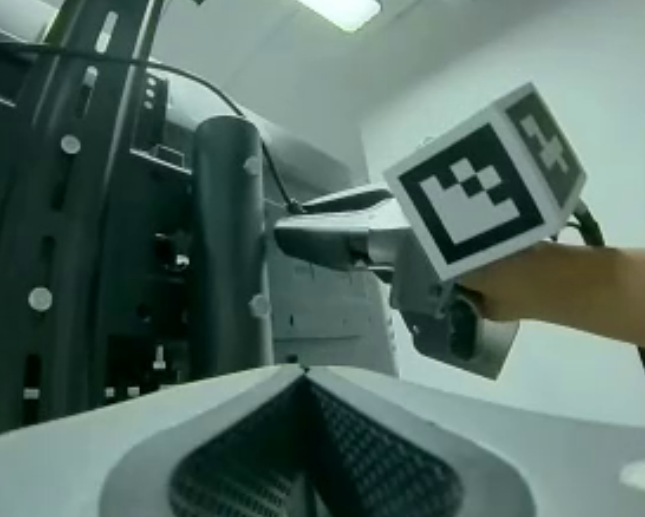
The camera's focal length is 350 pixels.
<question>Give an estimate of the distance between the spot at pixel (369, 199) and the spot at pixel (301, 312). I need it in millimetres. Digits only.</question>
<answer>113</answer>
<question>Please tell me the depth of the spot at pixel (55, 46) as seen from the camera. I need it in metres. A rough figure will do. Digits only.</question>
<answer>0.16</answer>
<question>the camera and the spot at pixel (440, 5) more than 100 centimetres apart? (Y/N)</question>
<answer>Y</answer>
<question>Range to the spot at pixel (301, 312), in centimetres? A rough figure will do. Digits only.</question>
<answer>31</answer>
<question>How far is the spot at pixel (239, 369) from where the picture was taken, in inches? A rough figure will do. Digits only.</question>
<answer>8</answer>
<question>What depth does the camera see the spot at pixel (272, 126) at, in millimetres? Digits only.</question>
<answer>554</answer>
